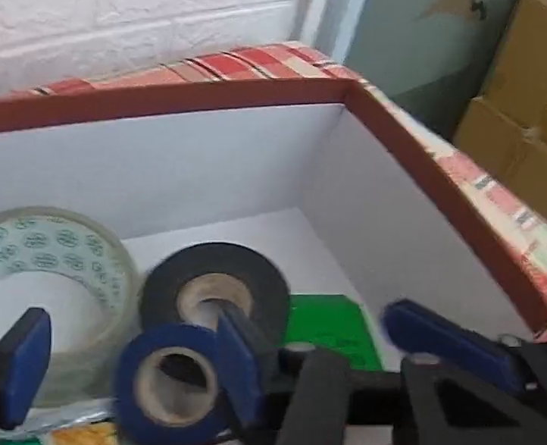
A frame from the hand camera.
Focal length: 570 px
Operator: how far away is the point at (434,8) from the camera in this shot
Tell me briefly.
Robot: Measured from the camera, the point at (434,8) is 35.7 inches away.
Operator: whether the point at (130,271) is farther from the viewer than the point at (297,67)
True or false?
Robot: false
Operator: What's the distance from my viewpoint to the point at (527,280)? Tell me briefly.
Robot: Measured from the camera, the point at (527,280) is 9.6 inches away.
